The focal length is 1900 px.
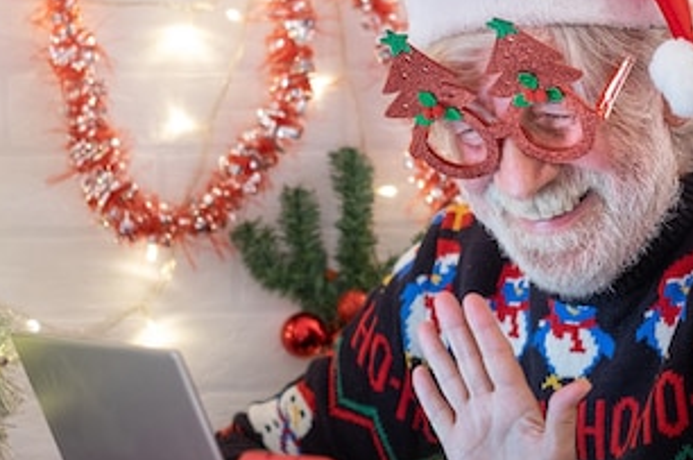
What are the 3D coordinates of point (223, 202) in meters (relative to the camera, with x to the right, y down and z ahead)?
(-0.17, -0.04, 2.64)

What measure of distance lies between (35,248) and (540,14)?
901 millimetres

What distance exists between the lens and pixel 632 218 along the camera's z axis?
2057mm

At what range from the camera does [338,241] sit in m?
2.69

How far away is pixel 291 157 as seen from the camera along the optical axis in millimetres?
2699

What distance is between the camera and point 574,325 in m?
2.16

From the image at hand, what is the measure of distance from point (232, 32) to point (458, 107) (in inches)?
27.6

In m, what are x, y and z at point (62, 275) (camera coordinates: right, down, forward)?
(-0.39, 0.06, 2.64)

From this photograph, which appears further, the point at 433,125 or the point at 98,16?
the point at 98,16

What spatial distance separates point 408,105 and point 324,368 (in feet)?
1.62

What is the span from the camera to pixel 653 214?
81.7 inches

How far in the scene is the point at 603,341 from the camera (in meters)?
2.12

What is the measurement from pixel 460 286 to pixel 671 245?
0.31 m

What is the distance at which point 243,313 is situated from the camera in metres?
2.70

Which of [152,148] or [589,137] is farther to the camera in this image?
[152,148]

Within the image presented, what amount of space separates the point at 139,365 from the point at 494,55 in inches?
26.5

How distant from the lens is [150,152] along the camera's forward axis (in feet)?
8.72

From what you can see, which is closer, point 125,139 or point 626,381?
point 626,381

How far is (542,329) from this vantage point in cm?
218

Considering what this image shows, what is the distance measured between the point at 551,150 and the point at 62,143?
0.85m

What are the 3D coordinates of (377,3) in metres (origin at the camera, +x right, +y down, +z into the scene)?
(0.04, -0.31, 2.65)
